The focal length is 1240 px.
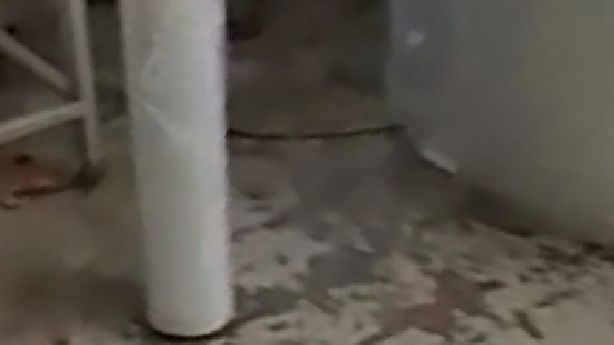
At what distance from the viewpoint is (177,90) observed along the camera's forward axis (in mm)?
1466

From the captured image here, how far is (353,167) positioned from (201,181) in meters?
0.511

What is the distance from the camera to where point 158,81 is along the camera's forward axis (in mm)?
1470

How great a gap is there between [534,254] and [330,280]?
0.288 meters

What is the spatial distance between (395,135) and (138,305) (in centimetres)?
60.3

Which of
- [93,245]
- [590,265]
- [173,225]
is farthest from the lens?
[93,245]

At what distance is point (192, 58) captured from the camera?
4.722ft

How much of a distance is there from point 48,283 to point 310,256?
38.6cm

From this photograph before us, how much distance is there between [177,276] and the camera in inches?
63.46

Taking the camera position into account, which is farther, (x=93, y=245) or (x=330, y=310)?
(x=93, y=245)

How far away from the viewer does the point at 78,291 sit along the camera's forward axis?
5.732 feet

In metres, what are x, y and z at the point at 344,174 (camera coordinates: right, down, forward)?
(0.058, 0.002, 1.977)

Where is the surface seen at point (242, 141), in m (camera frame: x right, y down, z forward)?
(-0.108, -0.051, 2.048)

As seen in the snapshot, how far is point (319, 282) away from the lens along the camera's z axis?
5.804 feet

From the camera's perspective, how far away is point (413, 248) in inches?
71.50

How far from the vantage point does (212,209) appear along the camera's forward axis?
5.034ft

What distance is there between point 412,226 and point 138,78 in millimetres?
554

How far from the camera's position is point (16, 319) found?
170.2cm

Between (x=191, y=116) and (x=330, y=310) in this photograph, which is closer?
(x=191, y=116)

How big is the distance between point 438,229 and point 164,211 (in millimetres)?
471

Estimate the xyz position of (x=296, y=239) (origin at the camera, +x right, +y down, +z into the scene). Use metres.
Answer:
(-0.017, 0.098, 1.842)

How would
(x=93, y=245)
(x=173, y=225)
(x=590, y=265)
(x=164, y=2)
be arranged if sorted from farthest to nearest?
(x=93, y=245), (x=590, y=265), (x=173, y=225), (x=164, y=2)

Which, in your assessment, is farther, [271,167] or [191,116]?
[271,167]
